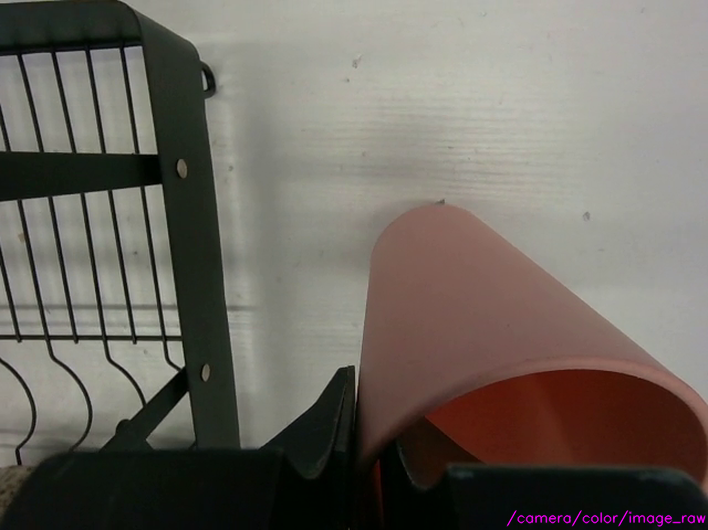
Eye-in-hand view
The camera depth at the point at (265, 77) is 22.0cm.
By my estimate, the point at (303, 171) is 23.6cm from the camera.
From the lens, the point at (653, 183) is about 23.0cm away.
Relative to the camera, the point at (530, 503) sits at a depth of 3.1cm.
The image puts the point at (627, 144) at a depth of 22.4cm.
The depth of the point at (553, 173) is 23.0cm.
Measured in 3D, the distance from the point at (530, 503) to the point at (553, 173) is 23.0cm.
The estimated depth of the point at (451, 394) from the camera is 7.4cm.
